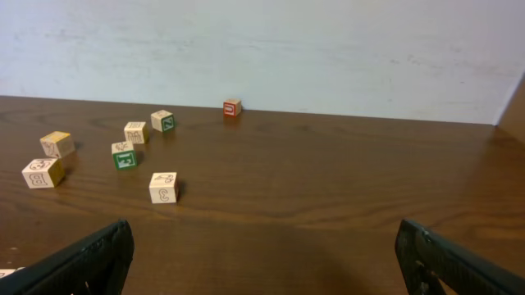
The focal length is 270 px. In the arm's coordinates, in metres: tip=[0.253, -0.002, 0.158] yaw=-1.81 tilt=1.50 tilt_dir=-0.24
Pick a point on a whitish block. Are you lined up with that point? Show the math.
Whitish block: pixel (162, 183)
Going straight down, the gripper lands: below the image
Offset right in the image ≈ -0.120 m
Offset up in the image ≈ 0.200 m
Image right, in the arm's axes = (cos(yaw), sin(yaw)) = (cos(-1.81), sin(-1.81)) = (-0.237, -0.972)
Image up, in the arm's axes = (-sin(yaw), cos(yaw)) = (0.972, -0.237)
Move = offset right × image right + offset up × image up = -0.120 × (-0.237, -0.972) + 0.200 × (0.972, -0.237) = (0.223, 0.069) m
Target = tip + move = (0.253, -0.002) + (0.223, 0.069) = (0.476, 0.067) m
Distance to move = √(0.223² + 0.069²) = 0.233 m
Lined up (within 0.02 m)? 0.233 ≥ 0.02, so no
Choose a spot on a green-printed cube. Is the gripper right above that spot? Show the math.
Green-printed cube: pixel (125, 156)
Going straight down, the gripper lands: below the image
Offset right in the image ≈ -0.198 m
Offset up in the image ≈ 0.269 m
Image right, in the arm's axes = (cos(yaw), sin(yaw)) = (cos(-1.81), sin(-1.81)) = (-0.237, -0.972)
Image up, in the arm's axes = (-sin(yaw), cos(yaw)) = (0.972, -0.237)
Move = offset right × image right + offset up × image up = -0.198 × (-0.237, -0.972) + 0.269 × (0.972, -0.237) = (0.308, 0.129) m
Target = tip + move = (0.253, -0.002) + (0.308, 0.129) = (0.561, 0.127) m
Distance to move = √(0.308² + 0.129²) = 0.334 m
Lined up (within 0.02 m)? 0.334 ≥ 0.02, so no
